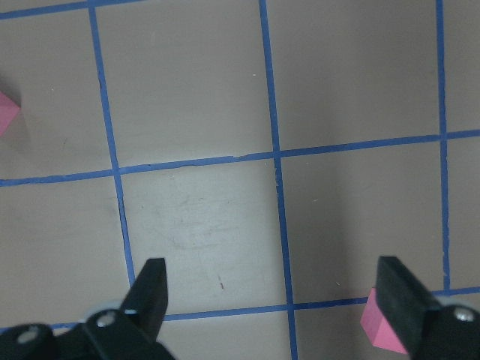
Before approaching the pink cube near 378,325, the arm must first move 17 cm right and 23 cm down.
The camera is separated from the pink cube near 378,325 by 49 cm.
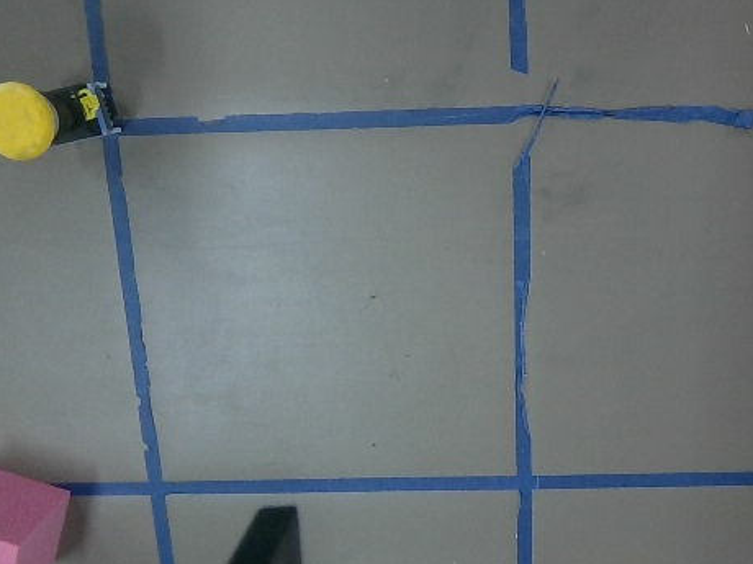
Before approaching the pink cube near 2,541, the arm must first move 29 cm left and 15 cm down.
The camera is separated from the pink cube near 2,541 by 45 cm.
